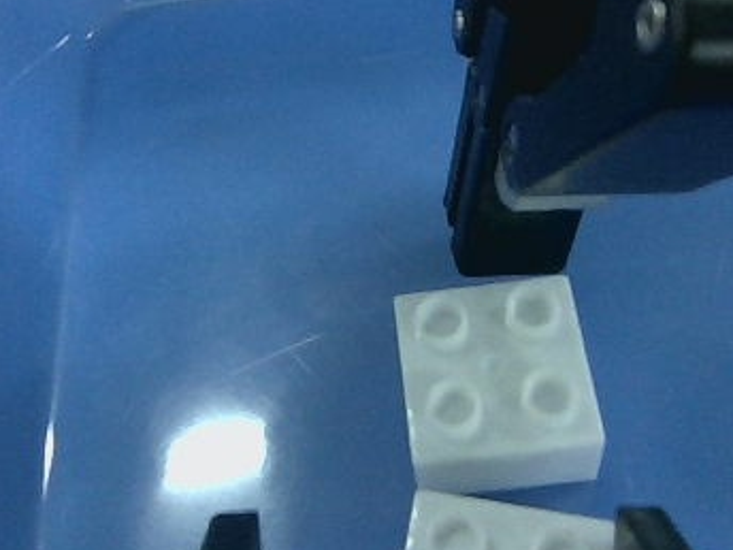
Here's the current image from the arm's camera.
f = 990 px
Input: For this photo, is point (480, 531) or point (670, 77) closer to the camera?
Output: Point (670, 77)
Input: If you measured straight from point (480, 531) to point (412, 320) with a ruler, what would you get?
Output: Roughly 4 cm
Input: what is distance between point (71, 58) and point (670, 77)
Output: Roughly 19 cm
